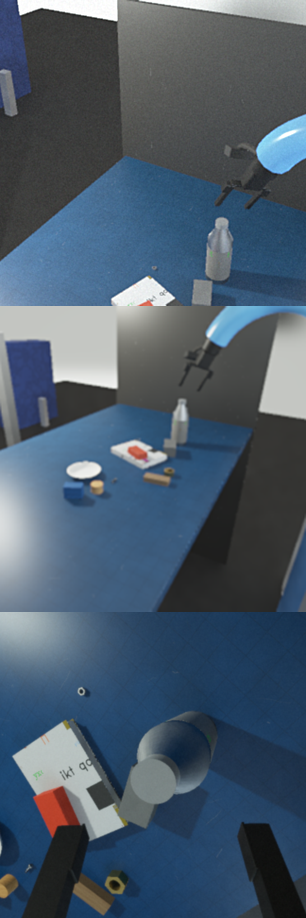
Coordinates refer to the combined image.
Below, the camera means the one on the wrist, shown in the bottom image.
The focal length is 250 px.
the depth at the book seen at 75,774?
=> 0.374 m.
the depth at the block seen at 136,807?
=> 0.334 m.
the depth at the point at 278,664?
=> 0.274 m.
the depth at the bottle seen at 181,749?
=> 0.179 m.
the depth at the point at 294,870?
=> 0.335 m.
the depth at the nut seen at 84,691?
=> 0.347 m.
